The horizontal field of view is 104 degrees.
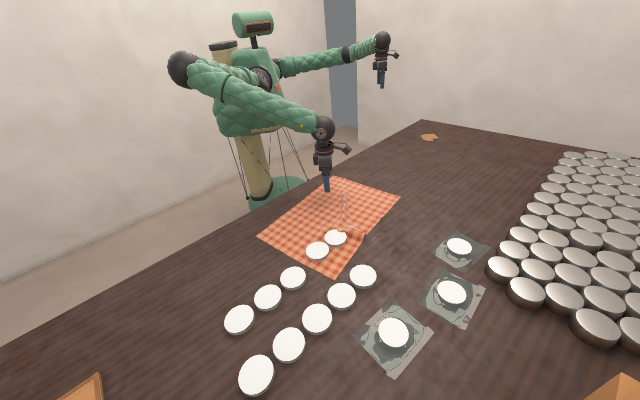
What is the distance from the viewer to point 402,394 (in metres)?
0.452

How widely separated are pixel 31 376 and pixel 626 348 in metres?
1.193

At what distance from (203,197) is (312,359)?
90.82 inches

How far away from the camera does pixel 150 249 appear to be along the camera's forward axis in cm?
194.9

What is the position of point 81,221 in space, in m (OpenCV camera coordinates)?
(-1.885, 0.170, 2.001)

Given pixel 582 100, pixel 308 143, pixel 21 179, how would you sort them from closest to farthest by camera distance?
pixel 582 100, pixel 21 179, pixel 308 143

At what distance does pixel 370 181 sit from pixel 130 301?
34.28 inches

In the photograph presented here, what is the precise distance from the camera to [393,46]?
2275 millimetres

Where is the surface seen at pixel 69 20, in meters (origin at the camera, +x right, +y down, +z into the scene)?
(-1.567, -1.123, 1.584)

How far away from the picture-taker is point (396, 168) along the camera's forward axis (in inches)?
43.33

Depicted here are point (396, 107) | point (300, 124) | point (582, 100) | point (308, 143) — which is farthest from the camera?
point (308, 143)

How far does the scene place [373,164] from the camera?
115.1 cm

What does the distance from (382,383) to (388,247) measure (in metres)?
0.346

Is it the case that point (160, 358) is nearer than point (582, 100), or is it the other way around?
point (160, 358)

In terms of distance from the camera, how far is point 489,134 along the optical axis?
1281mm

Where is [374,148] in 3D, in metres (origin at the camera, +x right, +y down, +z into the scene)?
(0.277, -0.262, 1.287)

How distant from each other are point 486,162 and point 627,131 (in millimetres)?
1202

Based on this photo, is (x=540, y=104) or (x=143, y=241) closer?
(x=540, y=104)

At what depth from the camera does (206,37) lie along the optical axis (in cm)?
210.1

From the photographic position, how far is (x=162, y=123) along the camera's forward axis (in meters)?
2.120

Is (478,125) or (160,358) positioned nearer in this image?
(160,358)

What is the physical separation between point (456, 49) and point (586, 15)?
69.5 centimetres

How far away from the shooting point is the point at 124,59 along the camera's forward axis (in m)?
1.819
